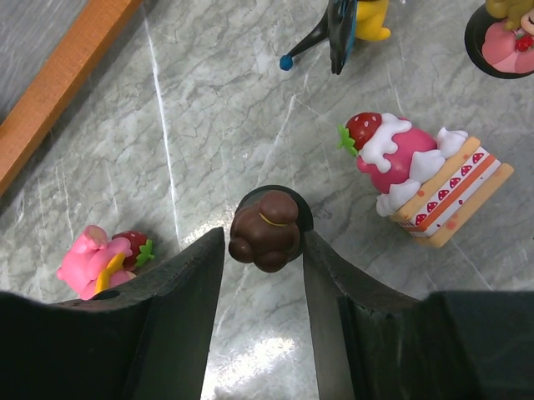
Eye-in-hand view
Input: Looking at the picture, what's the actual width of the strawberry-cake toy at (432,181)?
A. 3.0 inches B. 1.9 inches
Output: B
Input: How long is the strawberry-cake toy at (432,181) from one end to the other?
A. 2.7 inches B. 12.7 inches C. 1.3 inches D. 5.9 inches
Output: A
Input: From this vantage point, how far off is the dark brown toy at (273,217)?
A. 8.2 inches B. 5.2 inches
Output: B
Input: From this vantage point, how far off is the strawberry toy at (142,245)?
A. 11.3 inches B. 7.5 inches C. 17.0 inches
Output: B
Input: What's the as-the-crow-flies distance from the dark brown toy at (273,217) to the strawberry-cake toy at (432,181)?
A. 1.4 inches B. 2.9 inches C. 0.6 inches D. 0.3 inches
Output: B
